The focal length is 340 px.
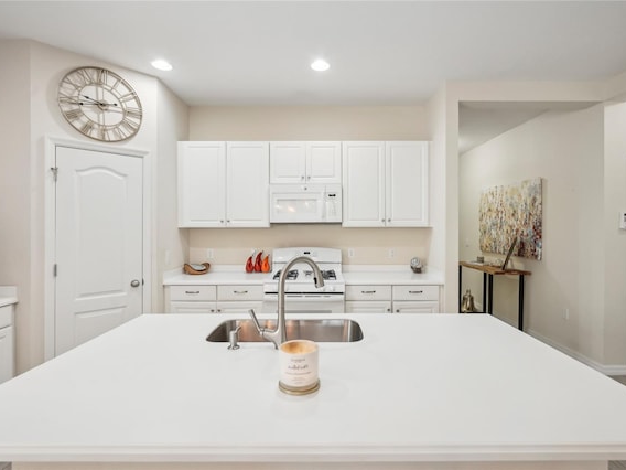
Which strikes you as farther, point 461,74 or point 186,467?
point 461,74

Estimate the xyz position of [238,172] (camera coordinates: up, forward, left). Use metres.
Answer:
(0.64, 3.54, 0.76)

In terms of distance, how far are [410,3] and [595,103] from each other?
2.34 metres

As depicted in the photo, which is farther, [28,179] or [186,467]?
[28,179]

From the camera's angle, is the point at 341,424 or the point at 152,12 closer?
the point at 341,424

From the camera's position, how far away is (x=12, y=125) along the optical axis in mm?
2485

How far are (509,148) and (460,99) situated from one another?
1952mm

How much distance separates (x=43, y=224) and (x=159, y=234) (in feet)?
2.76

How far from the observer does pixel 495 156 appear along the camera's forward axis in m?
4.97

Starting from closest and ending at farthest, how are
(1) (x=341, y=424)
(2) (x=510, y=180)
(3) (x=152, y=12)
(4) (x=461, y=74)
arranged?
(1) (x=341, y=424), (3) (x=152, y=12), (4) (x=461, y=74), (2) (x=510, y=180)

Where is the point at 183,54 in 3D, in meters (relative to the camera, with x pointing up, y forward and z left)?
(1.41, 2.70, 1.01)

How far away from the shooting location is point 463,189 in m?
6.15

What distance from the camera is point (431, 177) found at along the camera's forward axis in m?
3.49

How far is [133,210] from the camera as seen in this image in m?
2.98

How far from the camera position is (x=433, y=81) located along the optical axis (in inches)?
123

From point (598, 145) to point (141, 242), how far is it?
4.29 meters

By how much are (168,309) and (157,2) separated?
2400mm

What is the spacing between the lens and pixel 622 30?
2274mm

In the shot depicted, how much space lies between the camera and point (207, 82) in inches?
126

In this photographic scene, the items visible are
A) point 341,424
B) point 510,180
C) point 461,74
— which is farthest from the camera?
point 510,180

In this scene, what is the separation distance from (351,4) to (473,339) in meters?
2.00

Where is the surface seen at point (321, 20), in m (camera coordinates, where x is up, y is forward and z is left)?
(1.40, 2.23, -0.06)

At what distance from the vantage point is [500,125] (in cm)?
435
